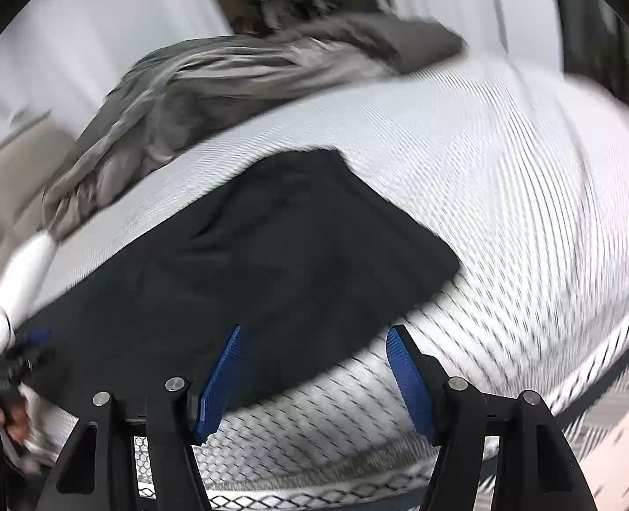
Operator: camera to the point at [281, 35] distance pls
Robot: 24.8 inches.
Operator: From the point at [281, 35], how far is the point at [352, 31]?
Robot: 8.8 inches.
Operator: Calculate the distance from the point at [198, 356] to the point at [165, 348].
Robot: 1.8 inches.
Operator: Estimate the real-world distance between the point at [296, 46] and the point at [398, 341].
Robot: 32.3 inches.
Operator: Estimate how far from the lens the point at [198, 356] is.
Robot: 7.8 inches.
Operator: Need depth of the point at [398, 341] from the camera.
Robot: 3.9 inches.
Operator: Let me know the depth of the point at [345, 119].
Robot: 15.6 inches.
